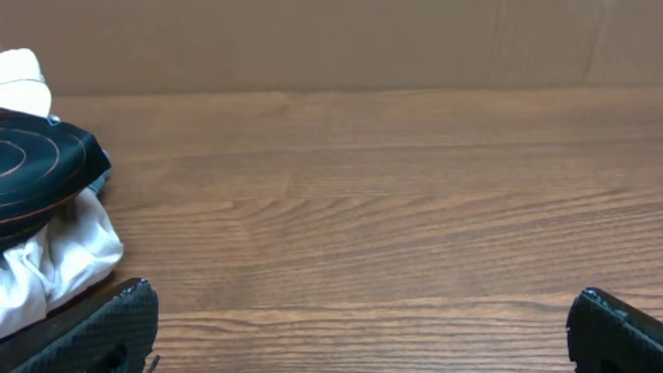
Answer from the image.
Which direction and how far sideways to align the fingertips with the white garment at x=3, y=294?
Answer: 0.197 m to the left.
The white garment — how far ahead of the fingertips along the approach axis?
Answer: 0.105 m.
